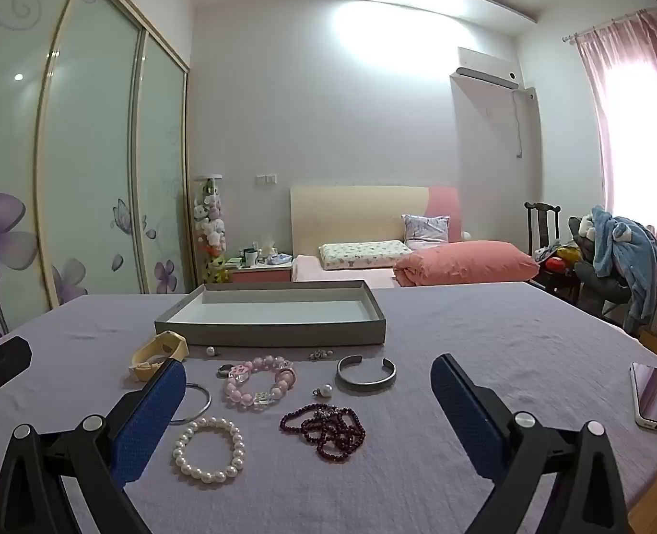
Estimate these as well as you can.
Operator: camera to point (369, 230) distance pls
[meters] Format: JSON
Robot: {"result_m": 2.376}
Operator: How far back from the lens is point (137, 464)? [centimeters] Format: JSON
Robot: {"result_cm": 5.6}
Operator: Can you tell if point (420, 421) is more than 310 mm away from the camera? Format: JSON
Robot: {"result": false}
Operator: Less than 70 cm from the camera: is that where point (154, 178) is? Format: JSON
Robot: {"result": false}
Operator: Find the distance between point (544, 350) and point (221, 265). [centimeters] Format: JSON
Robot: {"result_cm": 218.6}
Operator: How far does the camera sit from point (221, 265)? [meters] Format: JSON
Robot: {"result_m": 2.185}
